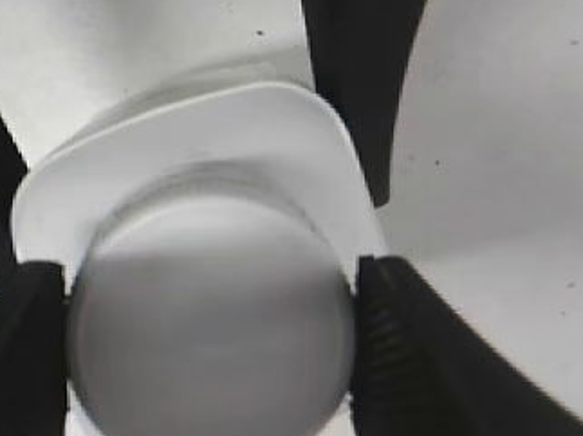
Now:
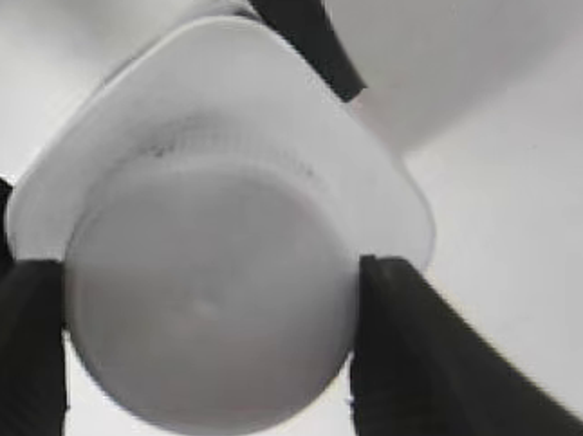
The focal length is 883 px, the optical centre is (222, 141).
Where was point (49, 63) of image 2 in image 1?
[78, 51]
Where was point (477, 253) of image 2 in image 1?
hidden
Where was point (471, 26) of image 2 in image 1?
[467, 178]
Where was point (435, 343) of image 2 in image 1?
on the gripper
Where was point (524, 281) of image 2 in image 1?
hidden
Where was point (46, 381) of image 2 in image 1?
on the gripper
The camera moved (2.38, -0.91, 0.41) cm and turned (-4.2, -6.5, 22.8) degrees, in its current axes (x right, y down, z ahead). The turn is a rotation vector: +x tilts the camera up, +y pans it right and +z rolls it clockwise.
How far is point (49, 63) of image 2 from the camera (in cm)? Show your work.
Same point in image 1: (78, 51)
Lens distortion: small
Without the rotation = (78, 51) rotated by (4.2, 6.5, -22.8) degrees = (140, 32)
Disparity in x = 140 - 49 = 91 px
Pixels from centre = 140 - 222 = -82 px
Depth = (focal length * move right - pixels from centre * move ahead) / disparity = (883 * 2.38 - (-82) * 0.41) / 91 = (2101.54 - (-33.62)) / 91 = 2135.16 / 91 = 23.5 cm
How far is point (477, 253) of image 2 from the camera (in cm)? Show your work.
Same point in image 1: hidden, so can't triangulate
Depth by eye: about 23.5 cm
